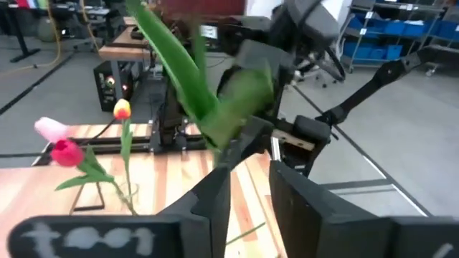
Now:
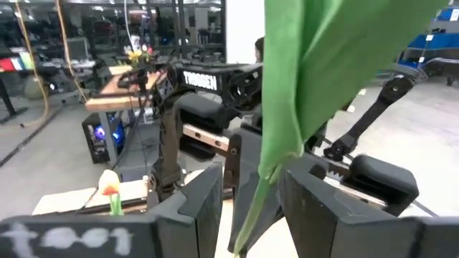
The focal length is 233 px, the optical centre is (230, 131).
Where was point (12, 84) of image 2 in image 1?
[26, 24]
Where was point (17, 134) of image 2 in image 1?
[30, 74]
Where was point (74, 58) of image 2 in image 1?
[88, 4]
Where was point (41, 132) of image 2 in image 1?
[53, 75]
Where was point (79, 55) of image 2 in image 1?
[93, 1]
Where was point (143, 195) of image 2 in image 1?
[147, 134]
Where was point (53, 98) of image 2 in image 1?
[65, 43]
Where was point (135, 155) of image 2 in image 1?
[142, 107]
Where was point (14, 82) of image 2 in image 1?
[28, 22]
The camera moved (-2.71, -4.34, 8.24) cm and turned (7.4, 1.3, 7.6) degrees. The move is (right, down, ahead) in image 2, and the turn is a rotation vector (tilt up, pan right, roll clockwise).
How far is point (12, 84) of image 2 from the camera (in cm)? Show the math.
In image 1: (26, 24)
Lens distortion: small
Corrected for the turn = (26, 24) rotated by (-7.4, -1.3, -7.6) degrees = (15, 84)
Disparity in x = 15 - 12 = 3 px, too small to triangulate
Depth by eye ≈ 389.8 cm
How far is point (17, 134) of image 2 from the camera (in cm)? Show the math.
In image 1: (30, 74)
Lens distortion: small
Corrected for the turn = (30, 74) rotated by (-7.4, -1.3, -7.6) degrees = (20, 131)
Disparity in x = 20 - 17 = 3 px, too small to triangulate
Depth by eye ≈ 308.8 cm
